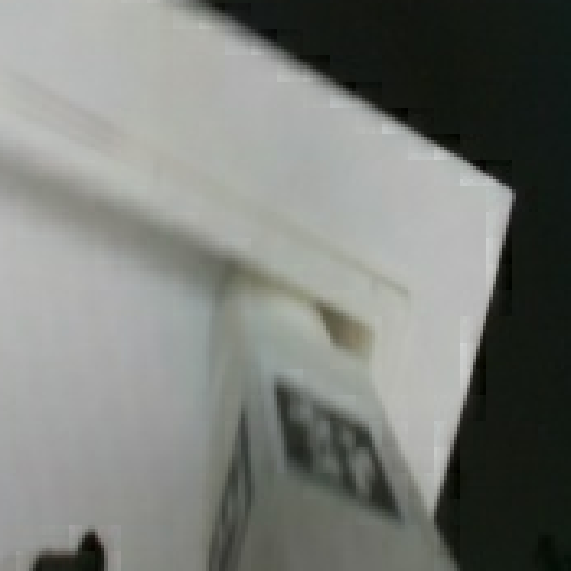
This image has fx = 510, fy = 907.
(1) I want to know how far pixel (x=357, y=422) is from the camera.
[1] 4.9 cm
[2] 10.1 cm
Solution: 2
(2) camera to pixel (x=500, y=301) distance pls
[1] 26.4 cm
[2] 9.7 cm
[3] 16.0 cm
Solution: 3
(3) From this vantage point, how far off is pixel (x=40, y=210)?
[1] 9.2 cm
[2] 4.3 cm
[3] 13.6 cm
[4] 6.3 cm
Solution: 3
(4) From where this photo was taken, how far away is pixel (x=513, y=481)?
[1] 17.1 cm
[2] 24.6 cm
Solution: 1
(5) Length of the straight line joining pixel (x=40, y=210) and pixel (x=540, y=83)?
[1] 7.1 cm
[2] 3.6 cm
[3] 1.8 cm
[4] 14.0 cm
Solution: 4
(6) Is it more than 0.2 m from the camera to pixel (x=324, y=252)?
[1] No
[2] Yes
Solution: 1
